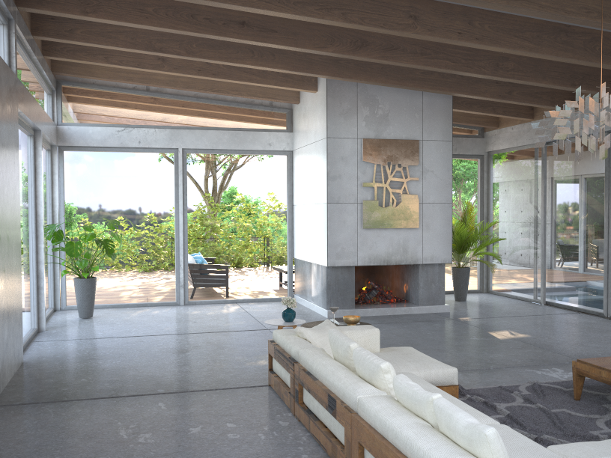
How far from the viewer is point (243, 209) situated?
460 inches

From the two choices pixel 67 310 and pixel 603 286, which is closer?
pixel 603 286

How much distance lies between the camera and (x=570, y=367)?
21.7ft

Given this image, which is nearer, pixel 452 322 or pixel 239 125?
pixel 452 322

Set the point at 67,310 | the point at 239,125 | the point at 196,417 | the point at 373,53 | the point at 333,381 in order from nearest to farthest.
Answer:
the point at 333,381, the point at 196,417, the point at 373,53, the point at 67,310, the point at 239,125

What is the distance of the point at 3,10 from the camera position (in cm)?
657

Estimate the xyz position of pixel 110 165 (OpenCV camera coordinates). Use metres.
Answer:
(-3.24, -1.06, 11.10)

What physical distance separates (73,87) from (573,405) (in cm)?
899

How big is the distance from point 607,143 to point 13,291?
548cm

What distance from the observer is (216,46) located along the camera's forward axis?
8.77 m

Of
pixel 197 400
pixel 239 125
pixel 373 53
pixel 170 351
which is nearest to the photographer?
pixel 197 400

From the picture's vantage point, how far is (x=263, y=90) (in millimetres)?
11156

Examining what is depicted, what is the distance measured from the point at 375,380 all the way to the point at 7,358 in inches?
153

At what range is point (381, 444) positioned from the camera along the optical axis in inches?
130

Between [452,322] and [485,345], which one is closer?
[485,345]

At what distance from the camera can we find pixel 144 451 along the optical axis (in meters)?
4.36

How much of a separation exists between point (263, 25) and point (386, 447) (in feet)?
18.8

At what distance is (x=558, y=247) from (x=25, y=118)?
26.8 ft

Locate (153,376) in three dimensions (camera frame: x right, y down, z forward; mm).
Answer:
(-1455, 1420, 6375)

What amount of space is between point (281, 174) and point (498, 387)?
6800 mm

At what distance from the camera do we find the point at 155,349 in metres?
7.69

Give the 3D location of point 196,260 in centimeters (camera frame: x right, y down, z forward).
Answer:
(-188, 55, 1150)

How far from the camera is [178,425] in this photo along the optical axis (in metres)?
4.90
